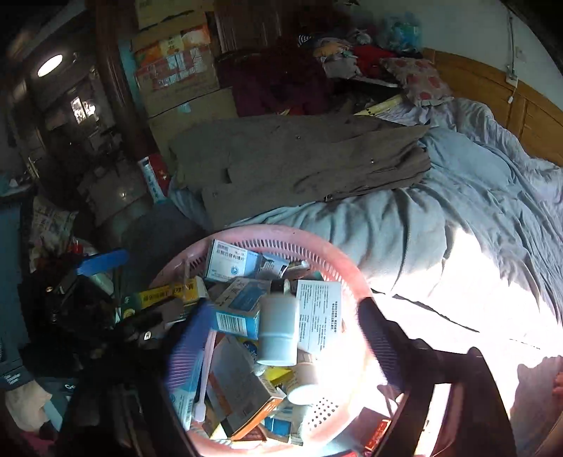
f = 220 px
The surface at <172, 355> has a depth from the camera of 6.3 cm.
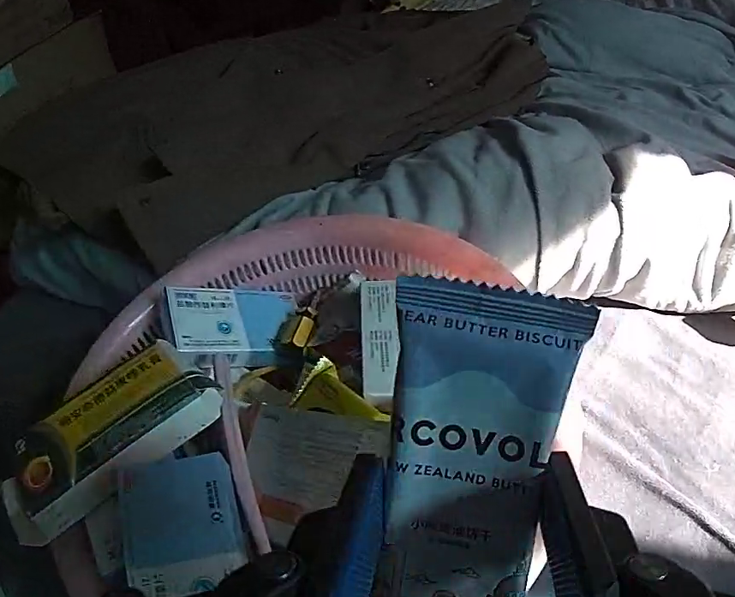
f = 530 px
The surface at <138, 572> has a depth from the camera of 21.7 cm.
